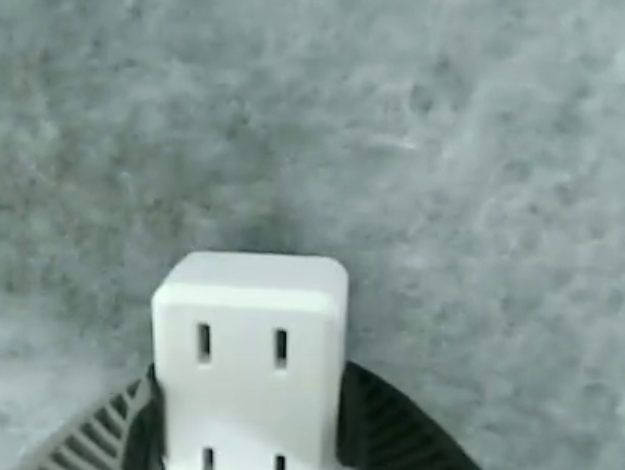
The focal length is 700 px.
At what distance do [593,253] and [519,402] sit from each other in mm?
34

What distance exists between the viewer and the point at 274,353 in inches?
4.31

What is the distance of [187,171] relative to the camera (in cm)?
12.6

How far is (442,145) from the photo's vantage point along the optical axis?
12.6cm

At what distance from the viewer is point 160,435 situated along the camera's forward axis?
11.3cm

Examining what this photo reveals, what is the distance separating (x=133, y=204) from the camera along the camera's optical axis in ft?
0.42

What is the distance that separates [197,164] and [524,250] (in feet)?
0.20

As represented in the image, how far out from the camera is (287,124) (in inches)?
4.88

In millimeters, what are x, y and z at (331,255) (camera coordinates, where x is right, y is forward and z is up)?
(4, 133, -4)

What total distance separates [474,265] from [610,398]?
0.04 metres

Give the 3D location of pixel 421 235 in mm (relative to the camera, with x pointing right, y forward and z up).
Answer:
(20, 131, 0)

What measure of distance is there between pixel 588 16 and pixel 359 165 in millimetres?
43

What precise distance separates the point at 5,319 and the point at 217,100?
6.2 centimetres

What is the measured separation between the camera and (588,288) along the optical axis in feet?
0.45

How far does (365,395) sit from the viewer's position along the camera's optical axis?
0.11 metres

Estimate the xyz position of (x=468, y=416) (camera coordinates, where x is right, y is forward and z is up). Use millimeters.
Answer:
(32, 145, -37)

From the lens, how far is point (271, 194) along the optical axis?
5.05 inches

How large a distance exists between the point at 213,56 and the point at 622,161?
7.3cm
